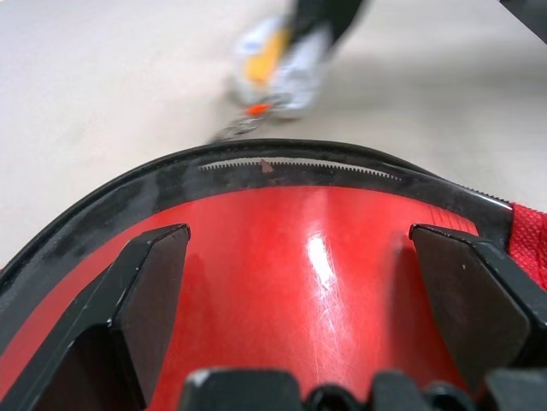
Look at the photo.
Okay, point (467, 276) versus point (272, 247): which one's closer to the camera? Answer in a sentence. Of point (467, 276) and point (272, 247), the one in front from the camera's view is point (467, 276).
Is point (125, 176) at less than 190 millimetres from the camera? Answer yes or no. Yes.
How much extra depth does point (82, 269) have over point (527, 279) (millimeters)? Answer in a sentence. Relative to point (527, 279), point (82, 269) is further back by 46 millimetres.
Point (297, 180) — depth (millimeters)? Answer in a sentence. Point (297, 180) lies at roughly 129 millimetres from the camera.
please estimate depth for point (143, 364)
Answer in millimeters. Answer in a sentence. The depth at point (143, 364) is 66 millimetres.
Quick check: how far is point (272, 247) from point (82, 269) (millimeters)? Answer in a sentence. In the real scene, point (272, 247) and point (82, 269) are separated by 63 millimetres, point to point.
